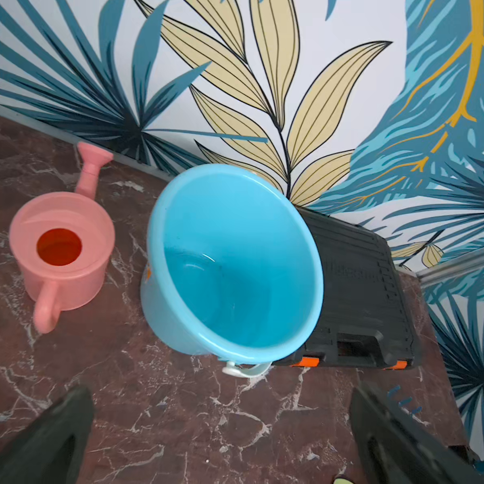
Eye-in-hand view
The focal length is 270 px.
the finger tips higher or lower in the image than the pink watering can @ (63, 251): lower
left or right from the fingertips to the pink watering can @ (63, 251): left
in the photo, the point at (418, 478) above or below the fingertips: below
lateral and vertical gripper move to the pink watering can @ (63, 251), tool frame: left by 169mm and down by 53mm
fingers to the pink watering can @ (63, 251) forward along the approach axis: 192mm
